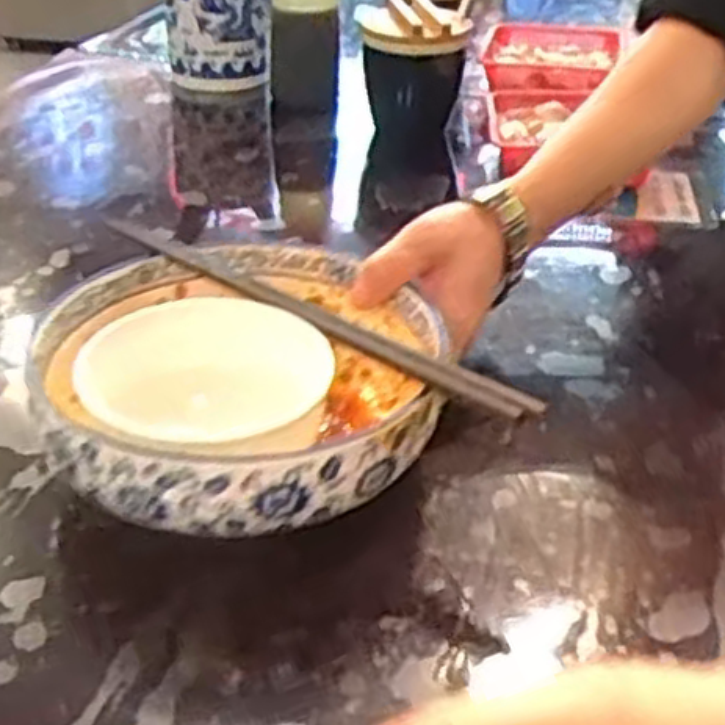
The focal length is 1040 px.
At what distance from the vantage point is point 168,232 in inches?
39.84

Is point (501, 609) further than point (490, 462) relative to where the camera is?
No

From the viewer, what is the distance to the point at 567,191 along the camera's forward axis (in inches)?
22.75

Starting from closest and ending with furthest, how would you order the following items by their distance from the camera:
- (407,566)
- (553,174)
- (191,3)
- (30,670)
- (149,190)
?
(30,670) < (407,566) < (553,174) < (191,3) < (149,190)

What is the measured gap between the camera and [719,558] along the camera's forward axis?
461 mm

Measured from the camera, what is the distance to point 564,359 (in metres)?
0.590

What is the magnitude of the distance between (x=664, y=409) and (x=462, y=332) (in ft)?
0.372

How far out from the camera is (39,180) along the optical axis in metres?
0.895

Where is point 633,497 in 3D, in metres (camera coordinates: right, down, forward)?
(0.127, 0.063, 0.495)

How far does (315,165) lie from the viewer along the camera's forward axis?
3.437ft

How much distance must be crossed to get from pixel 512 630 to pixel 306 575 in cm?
9.2

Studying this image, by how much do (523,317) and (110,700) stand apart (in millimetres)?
339

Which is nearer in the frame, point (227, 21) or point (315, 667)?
point (315, 667)

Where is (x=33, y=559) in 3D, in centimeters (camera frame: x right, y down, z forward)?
(-14.3, 8.6, 45.2)

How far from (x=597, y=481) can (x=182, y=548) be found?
0.650ft

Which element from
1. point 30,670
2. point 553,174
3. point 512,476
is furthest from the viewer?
point 553,174

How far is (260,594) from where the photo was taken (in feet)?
1.476

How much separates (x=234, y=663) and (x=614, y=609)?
6.15 inches

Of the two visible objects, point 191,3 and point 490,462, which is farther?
point 191,3

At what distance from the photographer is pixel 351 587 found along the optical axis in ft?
1.489

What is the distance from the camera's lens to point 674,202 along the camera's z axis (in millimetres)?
779

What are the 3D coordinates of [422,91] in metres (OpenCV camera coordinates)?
(0.050, -0.228, 0.872)
